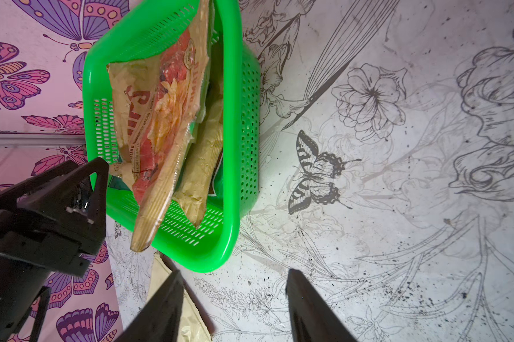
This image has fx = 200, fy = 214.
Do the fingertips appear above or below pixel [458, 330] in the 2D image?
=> The fingertips appear above pixel [458, 330] in the 2D image.
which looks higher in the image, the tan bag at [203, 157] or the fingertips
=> The tan bag at [203, 157] is higher in the image.
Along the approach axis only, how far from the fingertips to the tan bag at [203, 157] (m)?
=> About 0.157 m, forward only.
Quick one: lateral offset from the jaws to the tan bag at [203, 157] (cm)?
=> Something like 4.1 cm to the left.
